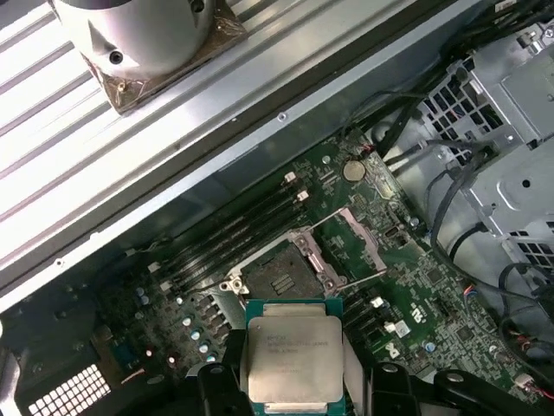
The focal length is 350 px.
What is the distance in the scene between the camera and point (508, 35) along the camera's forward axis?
0.813 feet

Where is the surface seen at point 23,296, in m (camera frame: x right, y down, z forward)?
(-0.130, 0.044, 0.176)

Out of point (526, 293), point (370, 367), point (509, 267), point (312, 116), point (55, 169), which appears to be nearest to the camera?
point (370, 367)

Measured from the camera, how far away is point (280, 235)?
0.32m

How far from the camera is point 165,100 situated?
14.19 inches

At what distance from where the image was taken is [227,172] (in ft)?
0.78

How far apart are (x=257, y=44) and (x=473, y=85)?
8.51 inches

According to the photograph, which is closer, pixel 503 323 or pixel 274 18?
pixel 503 323

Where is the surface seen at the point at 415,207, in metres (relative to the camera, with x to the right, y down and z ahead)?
(0.130, -0.004, 0.318)

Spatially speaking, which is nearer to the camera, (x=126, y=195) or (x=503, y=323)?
(x=126, y=195)

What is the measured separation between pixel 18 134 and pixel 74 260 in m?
0.27

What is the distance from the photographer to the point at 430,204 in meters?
0.34

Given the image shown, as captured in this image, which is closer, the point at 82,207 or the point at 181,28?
the point at 181,28

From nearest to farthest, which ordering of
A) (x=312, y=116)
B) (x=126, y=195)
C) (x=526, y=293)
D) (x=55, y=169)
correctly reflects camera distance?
(x=126, y=195), (x=312, y=116), (x=526, y=293), (x=55, y=169)

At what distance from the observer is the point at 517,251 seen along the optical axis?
12.93 inches

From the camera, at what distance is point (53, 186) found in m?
0.36

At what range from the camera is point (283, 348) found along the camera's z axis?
6.11 inches

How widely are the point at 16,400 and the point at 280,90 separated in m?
0.22

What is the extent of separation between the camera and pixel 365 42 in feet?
0.59

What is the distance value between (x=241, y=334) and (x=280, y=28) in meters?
0.33

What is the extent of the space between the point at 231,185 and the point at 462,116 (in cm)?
20.2

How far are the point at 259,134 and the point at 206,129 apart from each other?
0.20m

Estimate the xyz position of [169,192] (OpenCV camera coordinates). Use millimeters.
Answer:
(-55, -10, 178)
